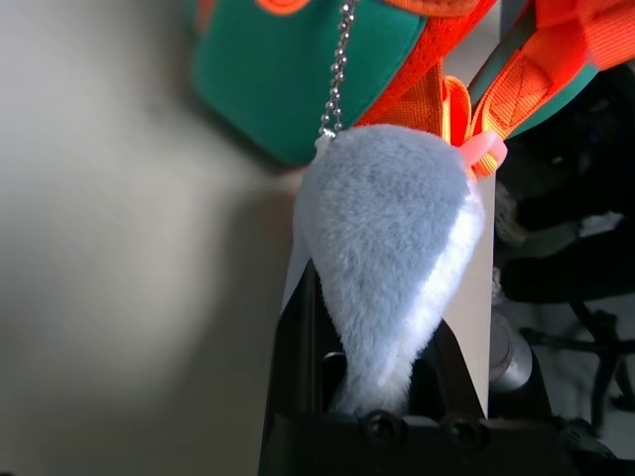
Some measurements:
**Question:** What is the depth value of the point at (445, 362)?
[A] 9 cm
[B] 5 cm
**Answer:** A

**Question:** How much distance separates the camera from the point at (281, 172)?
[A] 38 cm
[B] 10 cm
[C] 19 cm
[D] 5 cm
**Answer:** C

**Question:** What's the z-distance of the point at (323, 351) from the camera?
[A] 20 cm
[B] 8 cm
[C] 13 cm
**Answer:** B

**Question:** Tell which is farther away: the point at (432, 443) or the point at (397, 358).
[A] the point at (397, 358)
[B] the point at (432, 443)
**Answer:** A

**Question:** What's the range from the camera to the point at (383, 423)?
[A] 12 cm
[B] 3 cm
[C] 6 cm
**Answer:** C

